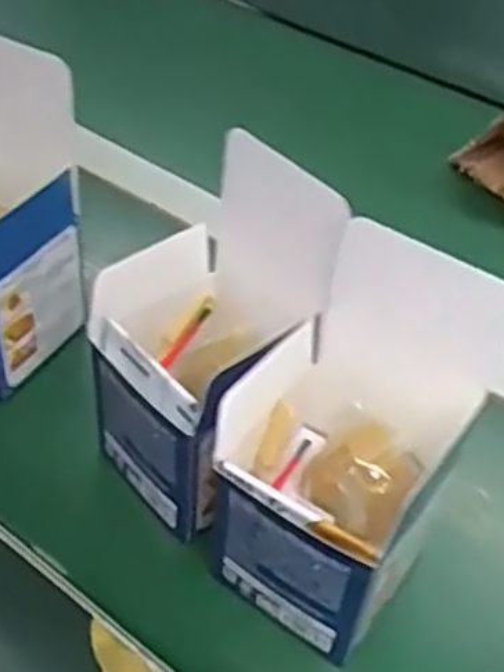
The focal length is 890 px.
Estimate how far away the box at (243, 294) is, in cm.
44.1
